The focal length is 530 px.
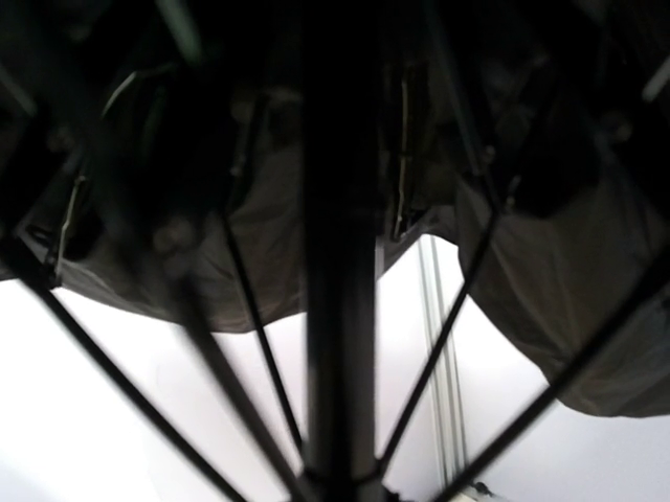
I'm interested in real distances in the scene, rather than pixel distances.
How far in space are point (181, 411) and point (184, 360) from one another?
6.5 cm

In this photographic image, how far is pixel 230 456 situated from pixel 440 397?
337mm

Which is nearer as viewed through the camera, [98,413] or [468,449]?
[98,413]

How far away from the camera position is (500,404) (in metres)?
0.708

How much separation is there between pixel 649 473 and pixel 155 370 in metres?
0.574

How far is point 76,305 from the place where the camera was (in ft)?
1.821

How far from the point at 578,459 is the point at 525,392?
0.110m

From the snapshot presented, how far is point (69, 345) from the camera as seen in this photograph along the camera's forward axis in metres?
0.549

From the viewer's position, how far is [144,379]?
1.956ft

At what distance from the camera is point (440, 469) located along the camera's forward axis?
2.493ft

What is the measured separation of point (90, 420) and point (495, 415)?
53.4 centimetres

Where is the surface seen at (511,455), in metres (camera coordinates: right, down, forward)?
(0.256, 0.287, 0.703)

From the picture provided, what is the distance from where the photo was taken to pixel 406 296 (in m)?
0.782

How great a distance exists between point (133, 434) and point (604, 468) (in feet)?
1.834

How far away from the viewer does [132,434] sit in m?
0.590

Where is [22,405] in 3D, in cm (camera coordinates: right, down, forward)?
(-33.8, 16.9, 52.6)

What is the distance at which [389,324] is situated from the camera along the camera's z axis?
2.537 feet

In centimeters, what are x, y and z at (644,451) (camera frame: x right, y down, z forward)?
(34.6, 22.0, 51.5)

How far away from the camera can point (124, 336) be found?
0.581 m
